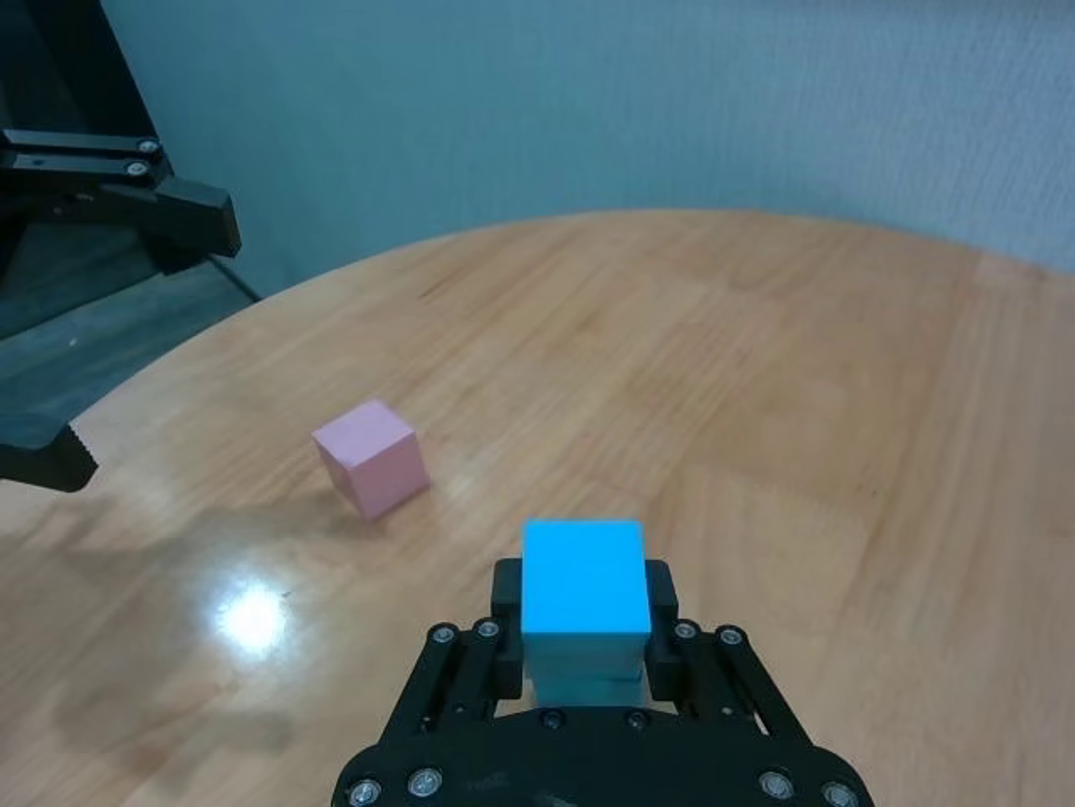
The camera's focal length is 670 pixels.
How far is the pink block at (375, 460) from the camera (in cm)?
27.3
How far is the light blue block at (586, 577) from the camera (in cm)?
15.0
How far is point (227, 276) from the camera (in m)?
2.033
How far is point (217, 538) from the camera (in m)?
0.265
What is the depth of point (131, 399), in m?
0.343
